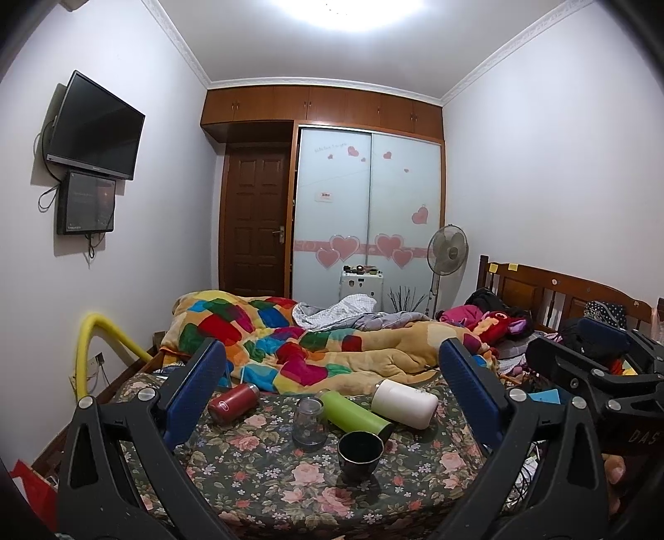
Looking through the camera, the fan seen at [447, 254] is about seventy-five inches away.
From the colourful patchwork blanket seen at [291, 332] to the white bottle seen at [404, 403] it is twenty-seven inches.
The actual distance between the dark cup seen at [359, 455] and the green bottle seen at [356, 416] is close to four inches.
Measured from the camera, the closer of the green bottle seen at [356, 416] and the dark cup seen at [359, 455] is the dark cup.
